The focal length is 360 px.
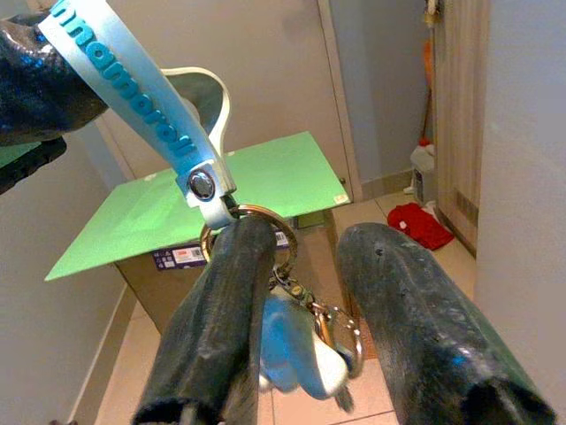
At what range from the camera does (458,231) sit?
1.140 metres

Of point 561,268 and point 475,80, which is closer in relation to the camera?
point 561,268

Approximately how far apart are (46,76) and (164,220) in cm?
75.7

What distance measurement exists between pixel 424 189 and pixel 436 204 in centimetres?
7.6

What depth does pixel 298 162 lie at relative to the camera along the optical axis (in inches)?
34.78

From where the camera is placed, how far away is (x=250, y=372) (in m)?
0.060

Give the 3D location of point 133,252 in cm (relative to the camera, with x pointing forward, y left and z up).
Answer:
(73.0, 30.3, -9.1)

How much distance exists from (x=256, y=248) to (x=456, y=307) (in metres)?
0.043

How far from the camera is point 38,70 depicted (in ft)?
0.284

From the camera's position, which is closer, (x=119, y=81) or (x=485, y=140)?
(x=119, y=81)

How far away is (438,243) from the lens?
1192 millimetres

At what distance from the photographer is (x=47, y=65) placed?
0.086 meters

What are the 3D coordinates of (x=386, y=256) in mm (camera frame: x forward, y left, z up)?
(77, -23, -10)

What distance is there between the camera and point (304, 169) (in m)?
0.839

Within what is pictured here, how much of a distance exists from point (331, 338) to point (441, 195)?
1198 mm

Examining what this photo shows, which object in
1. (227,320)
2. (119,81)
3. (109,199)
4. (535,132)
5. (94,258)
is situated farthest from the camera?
(109,199)

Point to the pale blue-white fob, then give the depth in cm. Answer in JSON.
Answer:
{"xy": [297, 353], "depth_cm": 10.5}

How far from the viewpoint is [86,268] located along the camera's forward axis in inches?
28.91

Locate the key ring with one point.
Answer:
[293,239]
